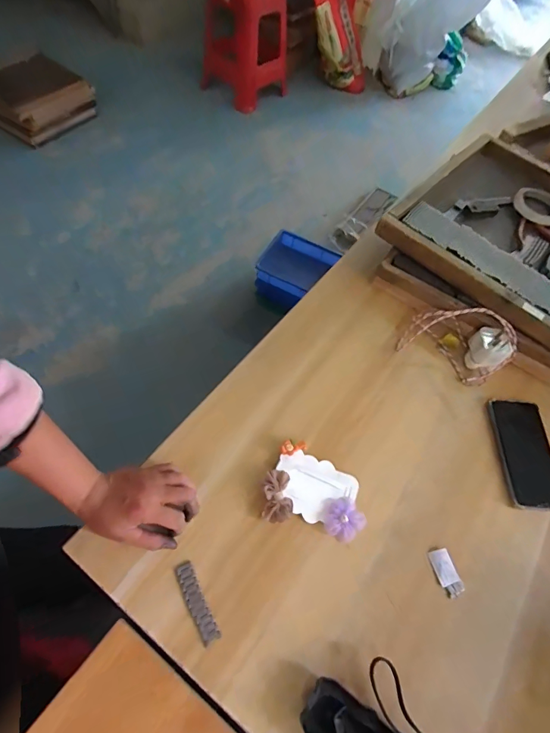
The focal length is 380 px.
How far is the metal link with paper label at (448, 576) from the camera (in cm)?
45.5
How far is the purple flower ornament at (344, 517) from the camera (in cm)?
46.4
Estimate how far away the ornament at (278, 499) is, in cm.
46.4
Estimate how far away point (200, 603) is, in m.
0.409
